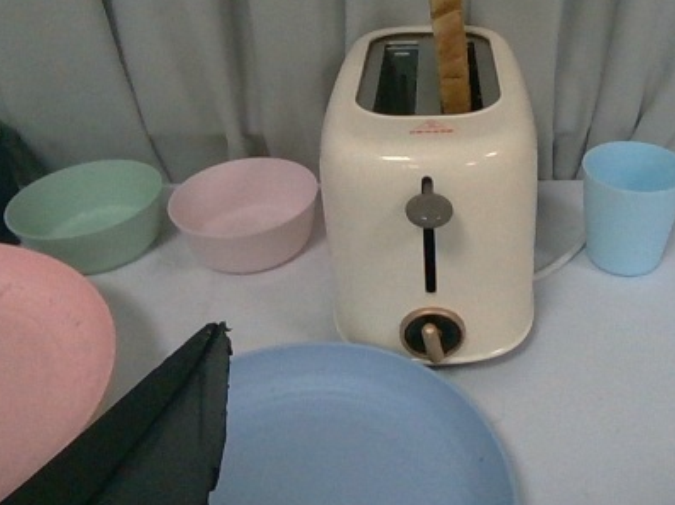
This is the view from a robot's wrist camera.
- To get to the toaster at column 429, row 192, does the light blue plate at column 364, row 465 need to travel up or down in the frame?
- up
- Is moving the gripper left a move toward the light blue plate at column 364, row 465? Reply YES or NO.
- YES
